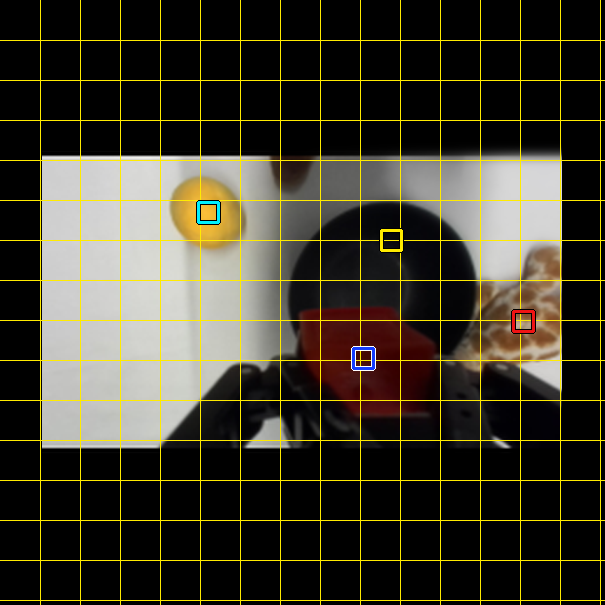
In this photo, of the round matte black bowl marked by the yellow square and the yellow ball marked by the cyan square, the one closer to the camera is the yellow ball.
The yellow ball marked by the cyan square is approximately 6.0 cm in width.
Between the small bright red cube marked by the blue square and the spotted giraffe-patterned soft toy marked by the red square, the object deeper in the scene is the spotted giraffe-patterned soft toy.
